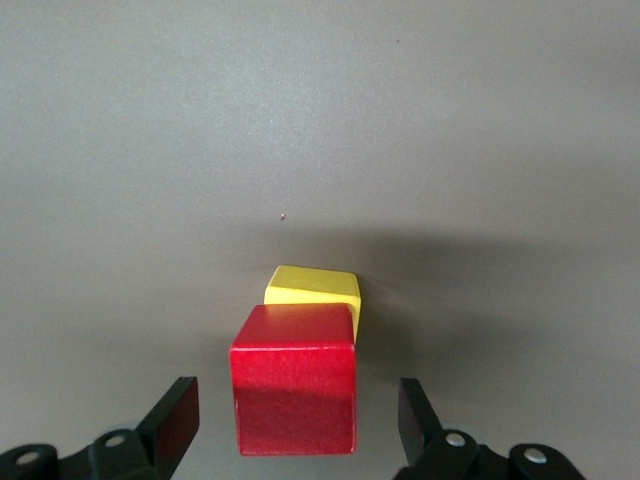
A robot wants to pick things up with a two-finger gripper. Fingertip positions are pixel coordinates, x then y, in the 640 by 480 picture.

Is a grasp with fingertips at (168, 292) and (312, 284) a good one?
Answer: No

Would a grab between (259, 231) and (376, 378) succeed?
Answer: No

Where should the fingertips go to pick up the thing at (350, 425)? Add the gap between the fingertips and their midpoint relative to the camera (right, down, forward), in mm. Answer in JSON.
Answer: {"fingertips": [[223, 357], [375, 361]], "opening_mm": 72, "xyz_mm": [-11, 54, 181]}

